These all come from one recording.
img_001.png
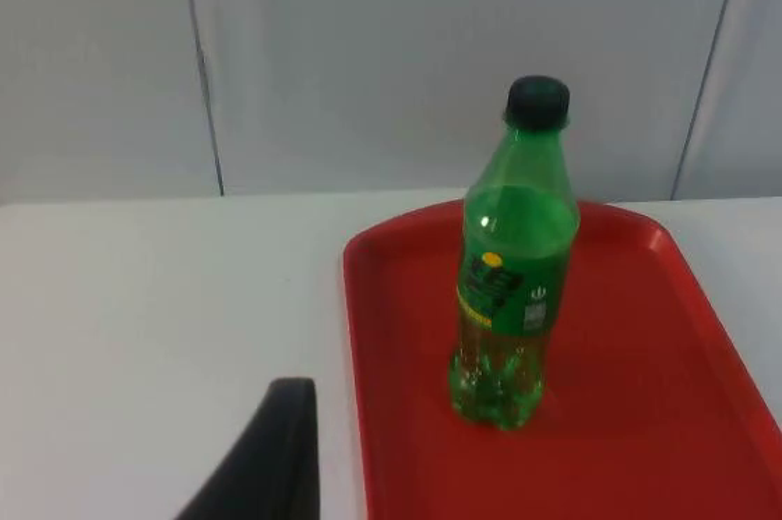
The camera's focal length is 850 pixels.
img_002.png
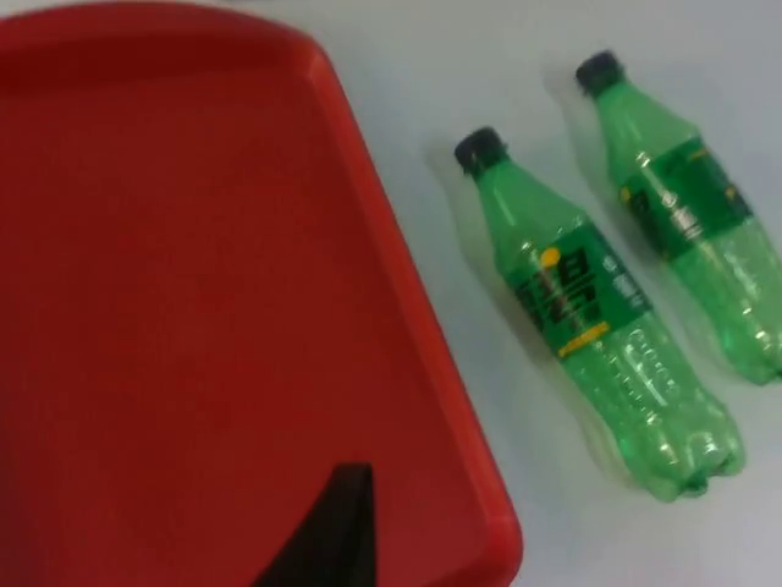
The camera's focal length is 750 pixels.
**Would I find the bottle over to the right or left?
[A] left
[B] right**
B

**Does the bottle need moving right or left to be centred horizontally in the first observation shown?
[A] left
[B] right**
A

